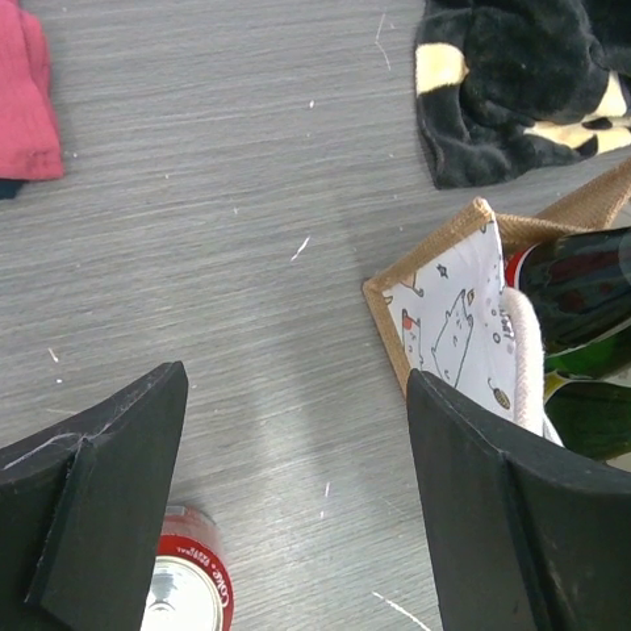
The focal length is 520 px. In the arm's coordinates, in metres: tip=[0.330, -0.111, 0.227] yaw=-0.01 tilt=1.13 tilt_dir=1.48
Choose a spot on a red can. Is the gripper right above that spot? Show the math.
Red can: pixel (187, 592)
Where the gripper would land: (242, 415)
Error right in the picture ≈ -0.029 m
Error up in the picture ≈ -0.082 m
Picture right, in the arm's axes = (cos(yaw), sin(yaw)) = (cos(-0.01), sin(-0.01)) = (1.000, -0.010)
Picture up, in the arm's axes = (-sin(yaw), cos(yaw)) = (0.010, 1.000)
Move = error right · picture right + error up · picture up = -0.029 · (1.000, -0.010) + (-0.082) · (0.010, 1.000) = (-0.030, -0.082) m
Goal = tip + move = (0.330, -0.111) + (-0.030, -0.082) = (0.300, -0.193) m
Distance to move = √((-0.030)² + (-0.082)²) = 0.087 m
Lined up (within 0.02 m)? 0.087 ≥ 0.02, so no
